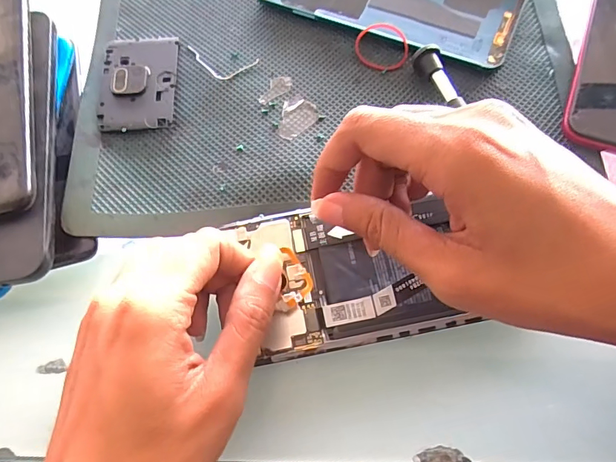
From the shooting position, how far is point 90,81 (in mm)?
275

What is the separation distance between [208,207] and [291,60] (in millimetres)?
107

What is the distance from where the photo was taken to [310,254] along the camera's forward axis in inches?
8.93

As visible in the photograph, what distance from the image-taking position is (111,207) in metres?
0.24

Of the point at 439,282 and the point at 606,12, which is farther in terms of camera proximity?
the point at 606,12

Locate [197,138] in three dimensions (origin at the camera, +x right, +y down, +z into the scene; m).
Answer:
(-0.065, -0.054, 0.260)

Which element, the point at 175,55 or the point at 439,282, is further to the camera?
the point at 175,55

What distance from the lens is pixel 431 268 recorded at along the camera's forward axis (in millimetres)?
159

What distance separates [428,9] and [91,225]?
0.798 feet

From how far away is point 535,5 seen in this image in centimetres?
27.7

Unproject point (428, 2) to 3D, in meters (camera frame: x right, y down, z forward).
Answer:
(0.077, -0.147, 0.284)

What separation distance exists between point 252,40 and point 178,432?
229mm

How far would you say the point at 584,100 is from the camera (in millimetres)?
245

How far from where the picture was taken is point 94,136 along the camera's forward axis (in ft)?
0.85

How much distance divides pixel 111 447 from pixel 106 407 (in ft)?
0.04

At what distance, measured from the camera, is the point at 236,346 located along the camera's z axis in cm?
17.4

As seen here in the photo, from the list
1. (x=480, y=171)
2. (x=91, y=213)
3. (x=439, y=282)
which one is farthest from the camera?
(x=91, y=213)

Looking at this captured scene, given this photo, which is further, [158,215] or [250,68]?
[250,68]

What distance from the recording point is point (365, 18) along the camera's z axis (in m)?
0.28

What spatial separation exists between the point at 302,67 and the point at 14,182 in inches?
6.72

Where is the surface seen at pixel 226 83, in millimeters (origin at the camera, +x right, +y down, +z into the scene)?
(-50, -91, 271)

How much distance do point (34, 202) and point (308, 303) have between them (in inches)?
5.76

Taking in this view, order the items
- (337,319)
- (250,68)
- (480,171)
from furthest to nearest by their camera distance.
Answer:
(250,68), (337,319), (480,171)
